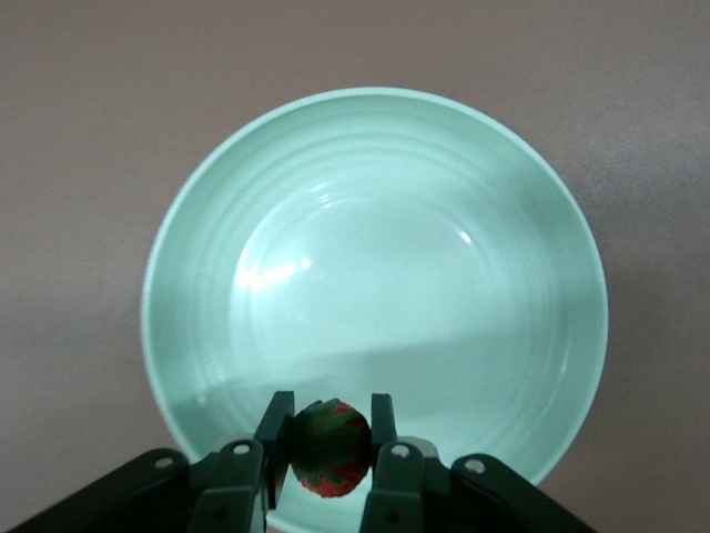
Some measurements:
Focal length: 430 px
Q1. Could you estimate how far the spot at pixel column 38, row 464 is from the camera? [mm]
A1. The depth is 216mm.

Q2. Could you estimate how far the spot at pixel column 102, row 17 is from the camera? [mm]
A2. The depth is 201mm.

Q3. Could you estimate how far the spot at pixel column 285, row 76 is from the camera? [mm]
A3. The depth is 201mm.

